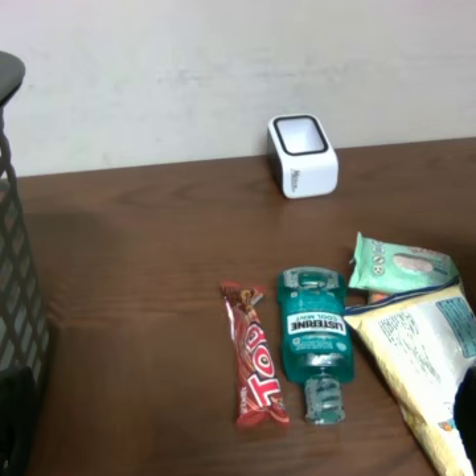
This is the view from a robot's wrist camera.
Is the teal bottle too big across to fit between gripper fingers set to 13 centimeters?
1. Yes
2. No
2
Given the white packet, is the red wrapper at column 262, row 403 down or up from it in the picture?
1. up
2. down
2
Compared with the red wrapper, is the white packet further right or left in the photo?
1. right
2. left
1
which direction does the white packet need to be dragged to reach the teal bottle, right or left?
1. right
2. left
2
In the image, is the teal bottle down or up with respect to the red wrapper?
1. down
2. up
2
